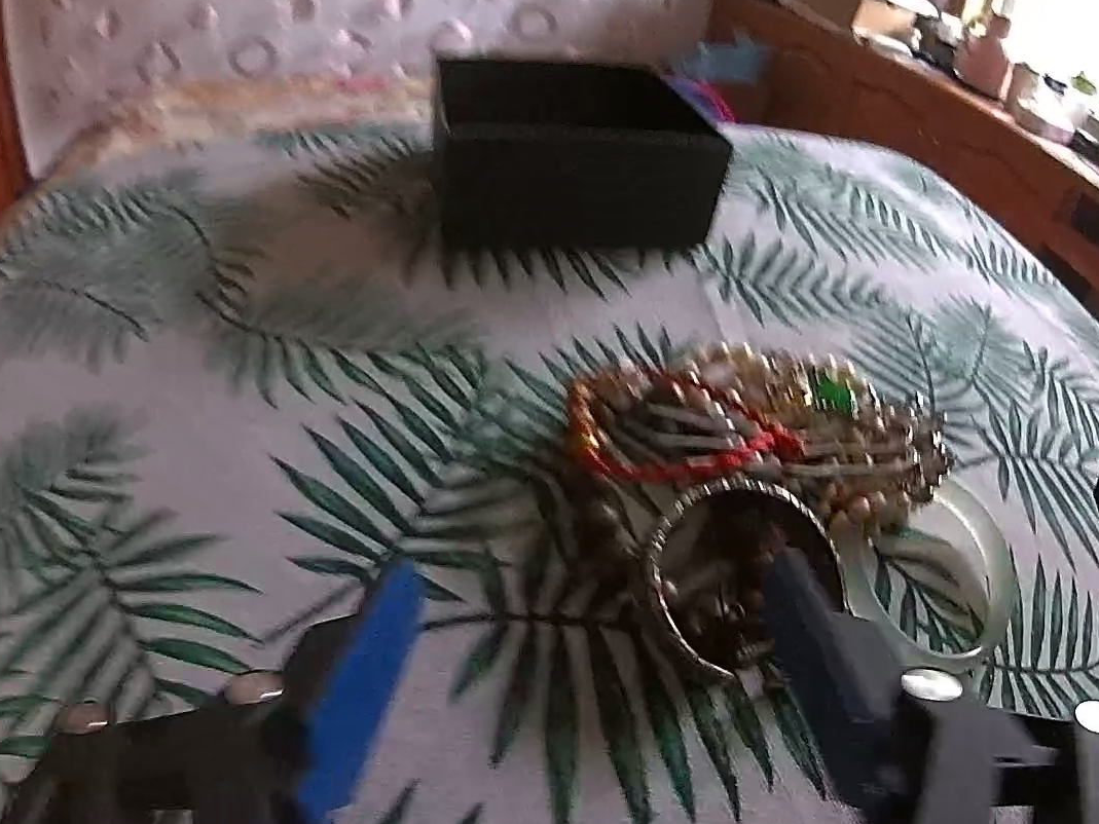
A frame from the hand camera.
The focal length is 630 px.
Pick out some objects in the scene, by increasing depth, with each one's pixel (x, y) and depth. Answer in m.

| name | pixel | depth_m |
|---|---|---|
| silver bangle | [804, 530] | 0.171 |
| red beaded bracelet | [583, 436] | 0.179 |
| black box | [528, 153] | 0.238 |
| pink bottle | [983, 63] | 1.272 |

